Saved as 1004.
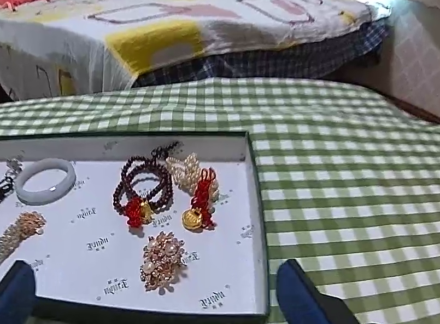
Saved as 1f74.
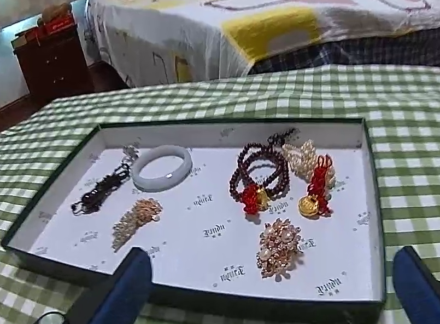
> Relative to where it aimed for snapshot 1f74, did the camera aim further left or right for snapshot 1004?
Right.
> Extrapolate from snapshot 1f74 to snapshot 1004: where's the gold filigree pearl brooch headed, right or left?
Left.
